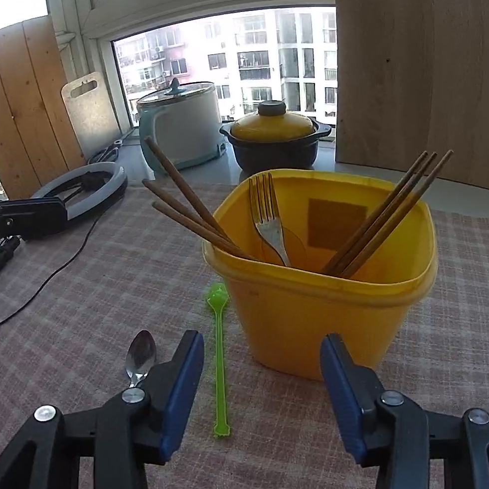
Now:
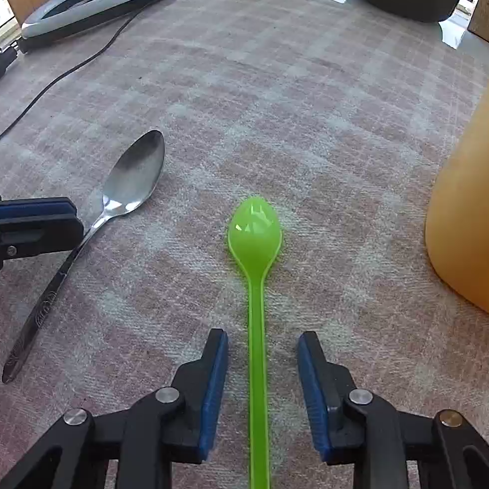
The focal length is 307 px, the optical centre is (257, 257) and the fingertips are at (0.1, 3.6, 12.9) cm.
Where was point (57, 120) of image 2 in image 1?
[60, 301]
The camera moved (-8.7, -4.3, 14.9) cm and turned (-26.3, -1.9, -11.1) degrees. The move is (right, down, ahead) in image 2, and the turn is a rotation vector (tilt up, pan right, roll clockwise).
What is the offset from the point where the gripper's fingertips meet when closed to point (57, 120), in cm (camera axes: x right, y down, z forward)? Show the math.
Match in image 1: (60, 301)
Lens distortion: too large to triangulate
Depth by eye ≈ 18.7 cm
Right of the camera ≈ -15.9 cm
Down from the camera ≈ -10.9 cm
From the fingertips = (right, down, depth) − fingertips = (-15.9, -10.9, 18.7) − (0.1, 3.6, 12.9) = (-16.0, -14.5, 5.8) cm
Is that point where the fingertips would close? no
